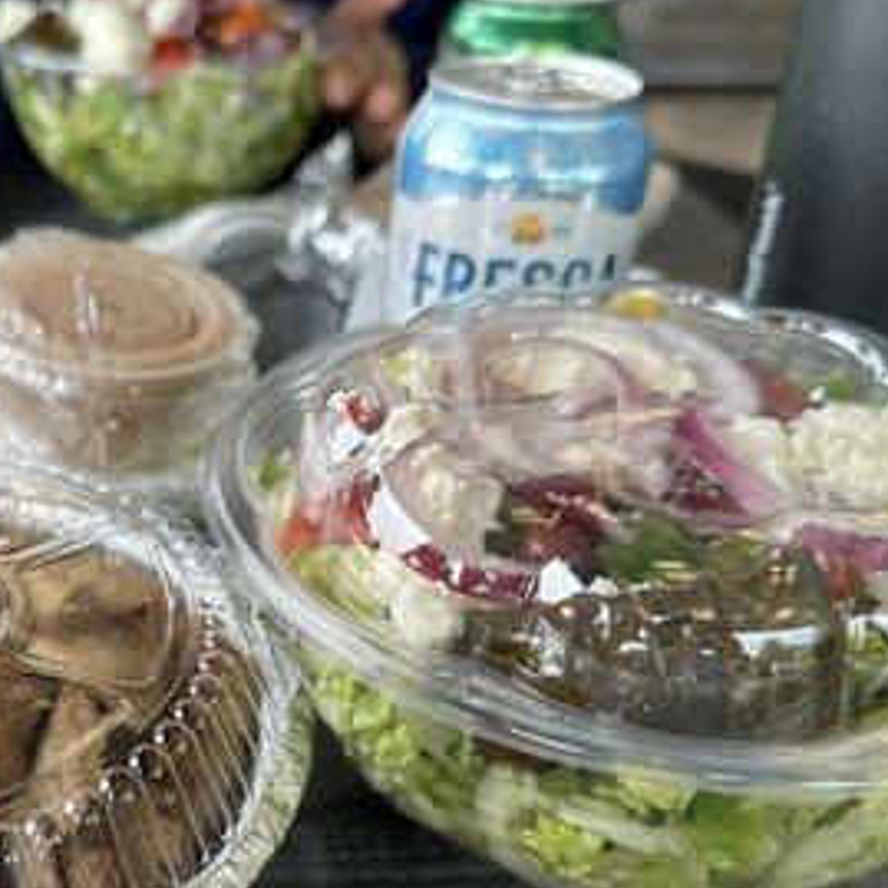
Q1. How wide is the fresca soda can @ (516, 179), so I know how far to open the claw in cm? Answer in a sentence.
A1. The real-world width of the fresca soda can @ (516, 179) is close to 6.9 cm.

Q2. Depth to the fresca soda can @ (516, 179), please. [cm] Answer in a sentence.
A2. The camera is separated from the fresca soda can @ (516, 179) by 50.9 cm.

